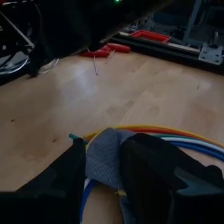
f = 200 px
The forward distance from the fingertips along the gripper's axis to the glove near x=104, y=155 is 7.7cm.
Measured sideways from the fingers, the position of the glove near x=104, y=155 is 0.8cm right.
